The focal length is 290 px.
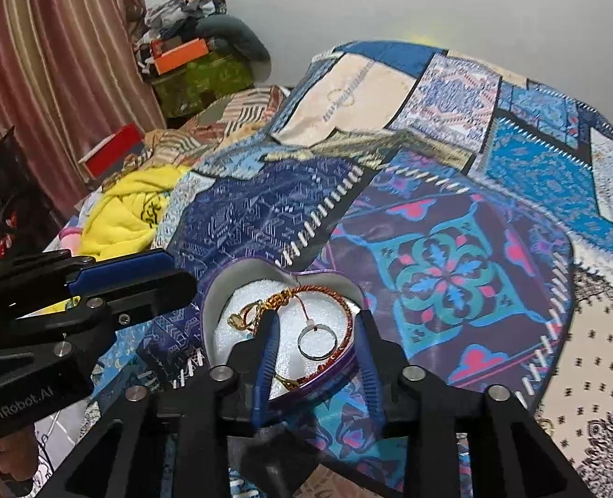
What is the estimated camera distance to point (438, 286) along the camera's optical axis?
0.175 meters

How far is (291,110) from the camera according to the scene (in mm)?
474

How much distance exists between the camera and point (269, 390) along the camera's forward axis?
0.084 m

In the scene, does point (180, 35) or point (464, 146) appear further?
point (180, 35)

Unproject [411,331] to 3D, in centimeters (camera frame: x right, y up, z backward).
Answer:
(6.6, -5.2, -16.6)

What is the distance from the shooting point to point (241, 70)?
4.607 feet

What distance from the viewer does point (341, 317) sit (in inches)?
6.11

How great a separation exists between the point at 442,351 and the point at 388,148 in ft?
0.683

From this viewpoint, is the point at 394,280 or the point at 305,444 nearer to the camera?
the point at 305,444

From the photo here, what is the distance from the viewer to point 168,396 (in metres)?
0.068

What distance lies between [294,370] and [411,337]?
2.99 inches

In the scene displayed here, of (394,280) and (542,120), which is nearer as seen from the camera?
(394,280)

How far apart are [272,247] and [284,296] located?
67mm

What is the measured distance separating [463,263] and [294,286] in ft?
0.378

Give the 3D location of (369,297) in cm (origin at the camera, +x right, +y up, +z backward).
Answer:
(4.2, -3.2, -18.7)

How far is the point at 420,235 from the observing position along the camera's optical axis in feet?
0.655

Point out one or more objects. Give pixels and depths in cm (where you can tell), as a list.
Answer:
- tin (248,272): 18.4 cm
- silver ring (316,341)
- red braided bracelet (338,300)

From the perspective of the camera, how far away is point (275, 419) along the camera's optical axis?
0.464 feet
